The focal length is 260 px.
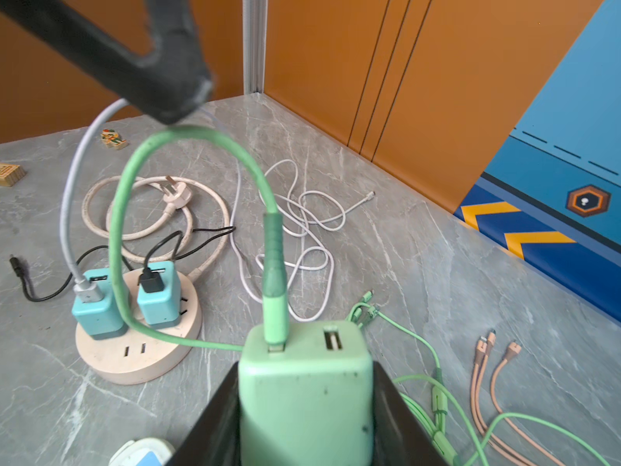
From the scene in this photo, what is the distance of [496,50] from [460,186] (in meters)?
0.206

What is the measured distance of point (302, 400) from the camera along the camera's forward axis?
0.075 m

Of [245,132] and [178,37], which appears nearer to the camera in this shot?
[178,37]

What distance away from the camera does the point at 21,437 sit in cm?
20.3

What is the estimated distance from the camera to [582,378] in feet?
1.059

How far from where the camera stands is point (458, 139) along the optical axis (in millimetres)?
466

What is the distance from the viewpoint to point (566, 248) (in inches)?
16.84

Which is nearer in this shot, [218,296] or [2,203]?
[218,296]

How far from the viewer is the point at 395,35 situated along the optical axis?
461 mm

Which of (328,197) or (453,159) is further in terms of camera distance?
(453,159)

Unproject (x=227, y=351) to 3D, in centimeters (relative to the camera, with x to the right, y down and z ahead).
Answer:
(-8.5, 11.2, 26.9)

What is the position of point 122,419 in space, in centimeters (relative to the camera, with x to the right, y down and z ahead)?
(-15.8, 14.5, 22.1)

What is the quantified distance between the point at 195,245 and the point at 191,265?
31 mm

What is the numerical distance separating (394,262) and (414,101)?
0.978 feet

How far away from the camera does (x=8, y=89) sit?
413mm

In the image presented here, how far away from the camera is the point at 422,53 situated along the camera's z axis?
0.447 metres

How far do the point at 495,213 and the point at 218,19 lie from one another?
0.704 m

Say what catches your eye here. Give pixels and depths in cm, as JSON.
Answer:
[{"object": "green charger", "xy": [306, 383], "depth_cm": 7.5}]
